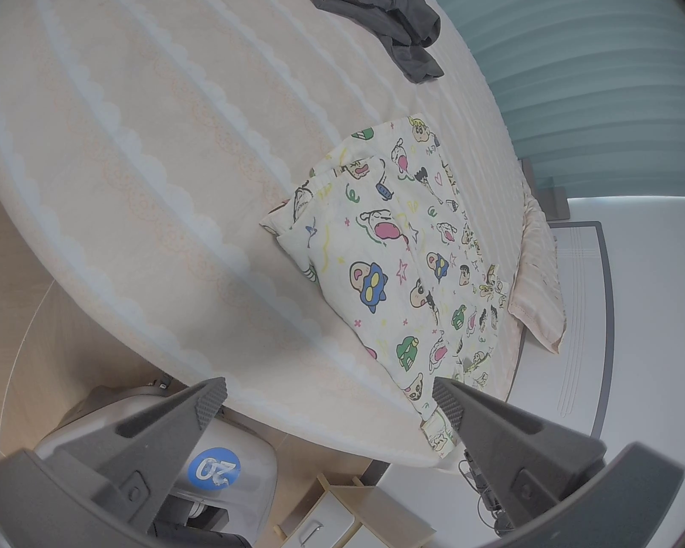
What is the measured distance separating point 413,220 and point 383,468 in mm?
1130

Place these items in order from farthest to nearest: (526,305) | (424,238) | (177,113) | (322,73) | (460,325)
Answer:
(526,305), (460,325), (424,238), (322,73), (177,113)

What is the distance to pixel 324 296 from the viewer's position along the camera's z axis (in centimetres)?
18.8

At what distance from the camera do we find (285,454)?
623mm

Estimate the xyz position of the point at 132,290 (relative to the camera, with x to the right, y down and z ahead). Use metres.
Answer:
(-0.134, 0.010, 0.106)

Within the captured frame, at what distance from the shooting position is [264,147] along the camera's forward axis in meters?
0.156

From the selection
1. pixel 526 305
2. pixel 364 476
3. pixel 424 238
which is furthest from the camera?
pixel 364 476

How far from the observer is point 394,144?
0.806ft

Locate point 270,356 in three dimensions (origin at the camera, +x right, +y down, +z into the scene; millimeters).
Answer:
(-57, 66, 165)

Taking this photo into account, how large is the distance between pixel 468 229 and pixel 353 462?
105.6cm

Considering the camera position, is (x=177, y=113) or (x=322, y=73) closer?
(x=177, y=113)

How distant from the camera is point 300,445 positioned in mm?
662

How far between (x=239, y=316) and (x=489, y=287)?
0.508 meters

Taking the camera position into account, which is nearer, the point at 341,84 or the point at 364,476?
the point at 341,84

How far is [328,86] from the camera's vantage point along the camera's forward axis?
0.633 feet

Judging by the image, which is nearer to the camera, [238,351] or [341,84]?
[238,351]

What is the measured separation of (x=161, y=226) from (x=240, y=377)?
0.124 m

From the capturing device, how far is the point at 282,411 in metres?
0.175

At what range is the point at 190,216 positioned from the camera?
0.413 ft

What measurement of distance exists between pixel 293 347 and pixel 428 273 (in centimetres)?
20.5

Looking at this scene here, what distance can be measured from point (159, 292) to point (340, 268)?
0.468ft

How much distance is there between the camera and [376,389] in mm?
241

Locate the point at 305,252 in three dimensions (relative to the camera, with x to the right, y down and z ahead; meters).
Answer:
(-0.030, -0.017, 0.174)
